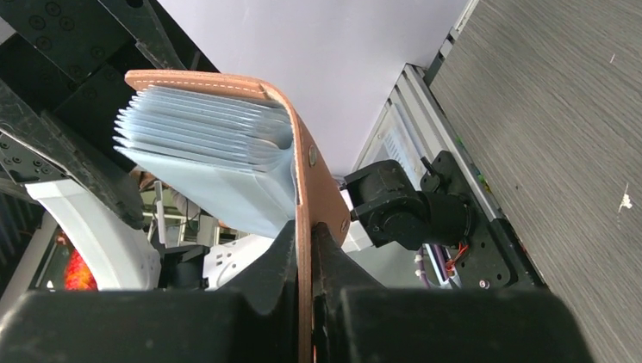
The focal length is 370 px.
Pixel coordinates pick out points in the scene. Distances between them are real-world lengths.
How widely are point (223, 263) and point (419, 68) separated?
461 mm

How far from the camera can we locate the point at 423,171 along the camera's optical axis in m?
0.550

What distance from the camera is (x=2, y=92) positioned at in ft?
0.530

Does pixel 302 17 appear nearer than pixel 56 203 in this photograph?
No

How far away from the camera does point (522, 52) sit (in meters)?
0.406

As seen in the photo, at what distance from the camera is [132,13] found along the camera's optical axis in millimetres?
171

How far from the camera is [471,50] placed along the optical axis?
1.601ft

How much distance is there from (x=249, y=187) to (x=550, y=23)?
39.5cm

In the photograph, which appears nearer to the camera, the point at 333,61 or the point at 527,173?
the point at 527,173

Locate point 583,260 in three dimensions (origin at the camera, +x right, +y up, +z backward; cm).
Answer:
(22.1, -6.6, -31.6)

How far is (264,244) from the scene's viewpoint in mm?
416

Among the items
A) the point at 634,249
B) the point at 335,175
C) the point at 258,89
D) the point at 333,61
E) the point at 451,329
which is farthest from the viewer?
the point at 335,175

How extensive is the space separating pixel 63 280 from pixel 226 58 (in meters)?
4.104

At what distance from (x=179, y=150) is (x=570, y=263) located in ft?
1.134

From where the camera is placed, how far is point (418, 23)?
1.961 ft

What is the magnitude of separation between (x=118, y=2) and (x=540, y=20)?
39.7 cm

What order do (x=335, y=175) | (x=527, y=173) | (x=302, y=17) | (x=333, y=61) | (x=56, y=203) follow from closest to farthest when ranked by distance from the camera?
1. (x=56, y=203)
2. (x=527, y=173)
3. (x=302, y=17)
4. (x=333, y=61)
5. (x=335, y=175)

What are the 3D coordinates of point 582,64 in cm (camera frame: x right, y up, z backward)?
(23.6, 10.6, -33.8)

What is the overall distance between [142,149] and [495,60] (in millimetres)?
442

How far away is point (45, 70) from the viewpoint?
189 millimetres

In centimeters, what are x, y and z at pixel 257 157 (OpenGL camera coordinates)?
(-1.9, 0.7, -11.3)

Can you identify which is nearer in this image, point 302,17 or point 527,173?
point 527,173

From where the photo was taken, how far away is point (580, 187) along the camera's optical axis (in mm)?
327
